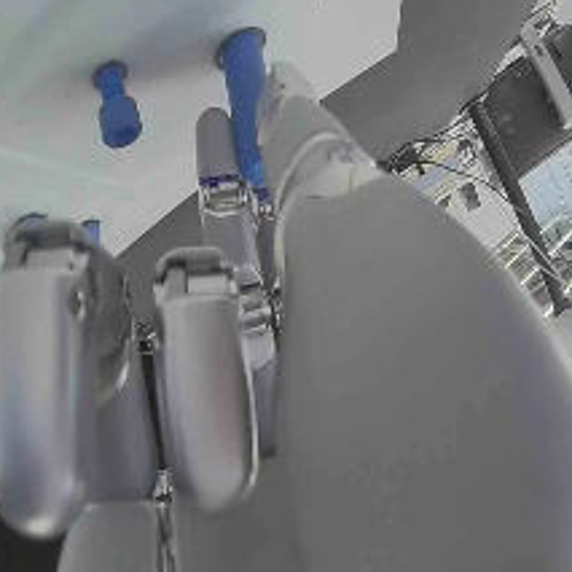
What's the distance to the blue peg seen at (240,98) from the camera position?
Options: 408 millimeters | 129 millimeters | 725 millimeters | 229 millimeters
129 millimeters

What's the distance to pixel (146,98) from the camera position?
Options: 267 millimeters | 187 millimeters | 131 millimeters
131 millimeters

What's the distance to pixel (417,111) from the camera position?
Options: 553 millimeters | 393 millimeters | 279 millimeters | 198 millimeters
393 millimeters

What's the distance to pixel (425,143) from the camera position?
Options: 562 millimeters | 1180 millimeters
562 millimeters

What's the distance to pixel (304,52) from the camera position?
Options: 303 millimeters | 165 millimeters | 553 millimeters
165 millimeters

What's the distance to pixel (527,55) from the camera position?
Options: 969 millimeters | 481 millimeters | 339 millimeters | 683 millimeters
969 millimeters

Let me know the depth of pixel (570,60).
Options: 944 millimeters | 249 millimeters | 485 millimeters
944 millimeters

